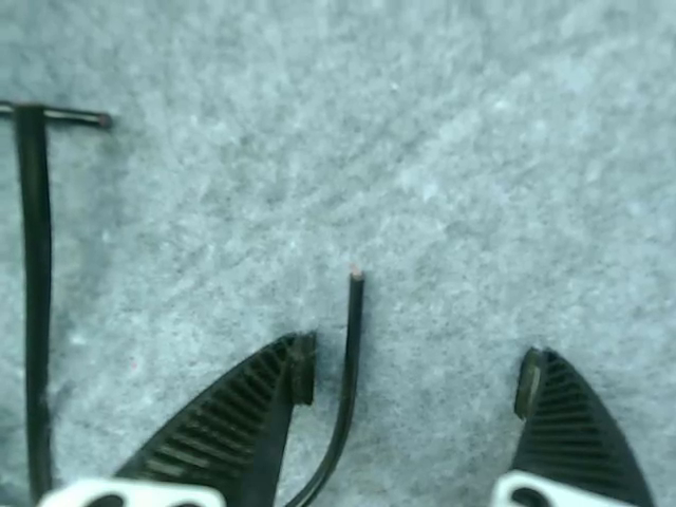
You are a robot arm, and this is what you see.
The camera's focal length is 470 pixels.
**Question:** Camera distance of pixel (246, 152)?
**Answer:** It's about 10.2 centimeters away.

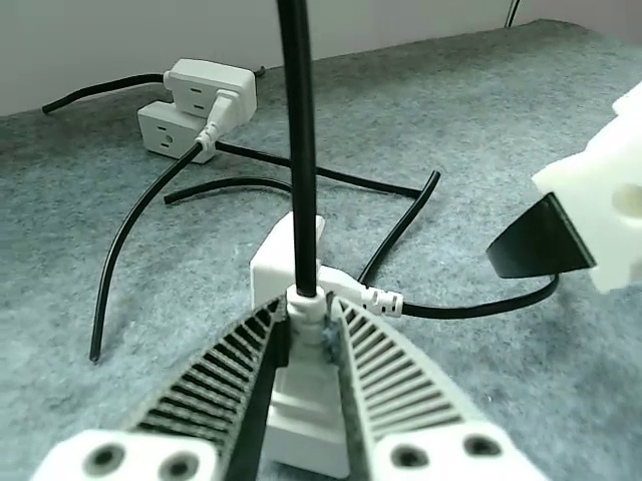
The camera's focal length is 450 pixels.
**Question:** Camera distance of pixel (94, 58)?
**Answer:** It's about 37.0 centimeters away.

